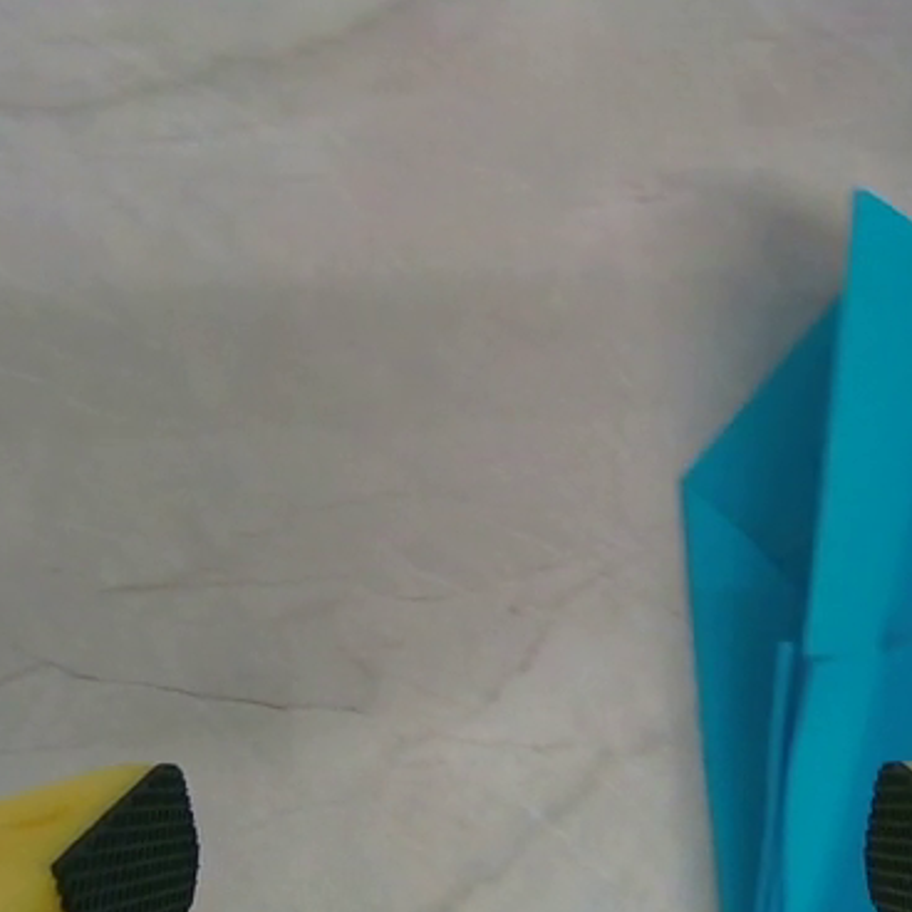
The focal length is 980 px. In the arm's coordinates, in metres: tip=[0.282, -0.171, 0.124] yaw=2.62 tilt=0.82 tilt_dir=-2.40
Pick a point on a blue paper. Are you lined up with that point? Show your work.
Blue paper: at (908, 553)
Where the gripper would land if it went straight down: (354, 791)
Error right in the image: about 0.125 m
Error up in the image: about 0.052 m
Image right, in the arm's axes = (cos(yaw), sin(yaw)) = (cos(2.62), sin(2.62)) = (-0.867, 0.498)
Image up, in the arm's axes = (-sin(yaw), cos(yaw)) = (-0.498, -0.867)
Move = error right * image right + error up * image up = 0.125 * (-0.867, 0.498) + 0.052 * (-0.498, -0.867) = (-0.134, 0.017) m
Target = tip + move = (0.282, -0.171) + (-0.134, 0.017) = (0.148, -0.154) m
Length of the move = sqrt((-0.134)^2 + 0.017^2) = 0.135 m
Lined up (within 0.02 m)? 0.135 >= 0.02, so no
